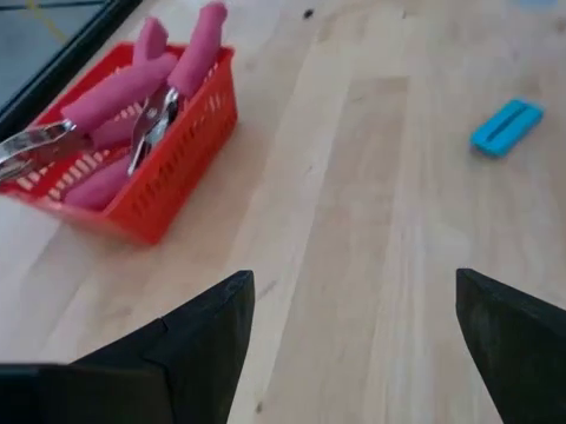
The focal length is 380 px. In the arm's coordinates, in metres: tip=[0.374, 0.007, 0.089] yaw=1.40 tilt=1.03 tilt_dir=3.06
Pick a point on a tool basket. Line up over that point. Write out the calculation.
Tool basket: pixel (138, 216)
Spot straight below the gripper: (365, 376)
Error right in the picture ~ -0.124 m
Error up in the picture ~ 0.085 m
Picture right, in the arm's axes = (cos(yaw), sin(yaw)) = (cos(1.40), sin(1.40)) = (0.170, 0.985)
Picture up, in the arm's axes = (-sin(yaw), cos(yaw)) = (-0.985, 0.170)
Move = error right * picture right + error up * picture up = -0.124 * (0.170, 0.985) + 0.085 * (-0.985, 0.170) = (-0.105, -0.108) m
Goal = tip + move = (0.374, 0.007) + (-0.105, -0.108) = (0.269, -0.101) m
Distance to move = sqrt((-0.105)**2 + (-0.108)**2) = 0.151 m
Already lined up (within 0.02 m)? 0.151 >= 0.02, so no
